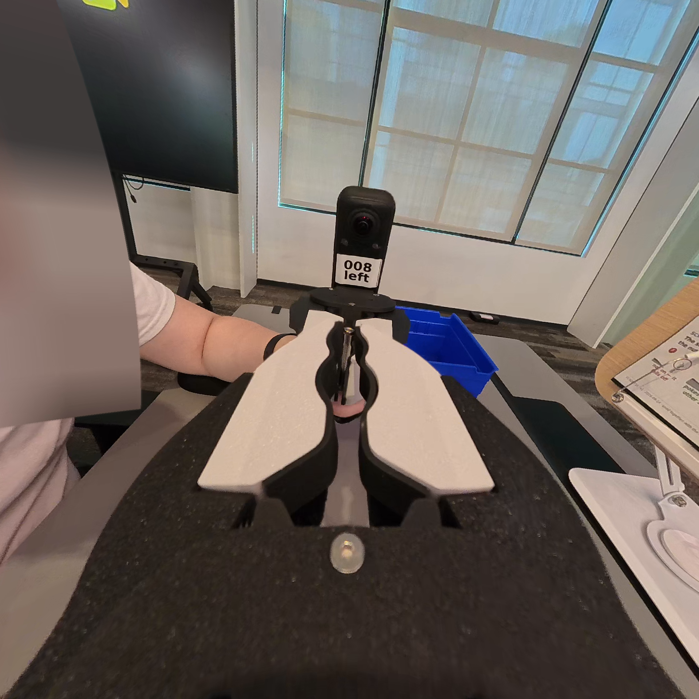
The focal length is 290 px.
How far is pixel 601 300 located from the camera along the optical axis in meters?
2.865

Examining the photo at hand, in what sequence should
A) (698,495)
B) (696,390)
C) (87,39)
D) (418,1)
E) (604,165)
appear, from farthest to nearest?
(604,165), (418,1), (698,495), (87,39), (696,390)

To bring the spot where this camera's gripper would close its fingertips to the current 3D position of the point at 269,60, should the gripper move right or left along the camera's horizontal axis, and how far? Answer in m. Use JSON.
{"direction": "left", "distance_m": 0.597}

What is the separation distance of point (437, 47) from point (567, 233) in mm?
1943

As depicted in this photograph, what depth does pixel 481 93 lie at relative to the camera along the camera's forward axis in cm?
233.8

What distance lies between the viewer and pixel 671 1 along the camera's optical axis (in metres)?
2.090

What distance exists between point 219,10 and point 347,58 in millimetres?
1501

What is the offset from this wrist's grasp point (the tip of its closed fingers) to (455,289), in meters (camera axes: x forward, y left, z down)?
(2.887, -1.097, -0.608)

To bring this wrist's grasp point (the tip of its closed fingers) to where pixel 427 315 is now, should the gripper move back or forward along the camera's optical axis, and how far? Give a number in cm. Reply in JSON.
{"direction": "forward", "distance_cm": 46.7}

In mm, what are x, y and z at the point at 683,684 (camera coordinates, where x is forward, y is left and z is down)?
(236, -269, 270)

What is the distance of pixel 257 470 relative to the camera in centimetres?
6.5

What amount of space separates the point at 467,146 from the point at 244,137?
1.825 metres

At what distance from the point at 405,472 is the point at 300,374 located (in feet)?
0.146

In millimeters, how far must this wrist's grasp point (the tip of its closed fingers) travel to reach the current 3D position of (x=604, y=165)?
3665

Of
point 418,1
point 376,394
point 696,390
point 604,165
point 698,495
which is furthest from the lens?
point 604,165

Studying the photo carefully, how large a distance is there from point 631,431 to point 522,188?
7.040 feet

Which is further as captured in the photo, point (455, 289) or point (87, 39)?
point (455, 289)

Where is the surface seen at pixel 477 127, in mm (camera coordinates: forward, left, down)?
(2446, -1067, -1848)

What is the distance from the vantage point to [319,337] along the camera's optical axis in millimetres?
112

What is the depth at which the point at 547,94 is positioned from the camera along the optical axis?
234.2 centimetres

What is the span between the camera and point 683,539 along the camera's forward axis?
0.334 m

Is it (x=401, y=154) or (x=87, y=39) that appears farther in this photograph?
(x=401, y=154)

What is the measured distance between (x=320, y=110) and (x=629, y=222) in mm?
2910

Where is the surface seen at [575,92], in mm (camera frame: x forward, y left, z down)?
(2333, -1800, -2047)

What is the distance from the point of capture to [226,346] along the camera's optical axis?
1.313ft

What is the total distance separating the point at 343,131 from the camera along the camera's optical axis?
2.450 m

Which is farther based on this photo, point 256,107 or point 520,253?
point 520,253
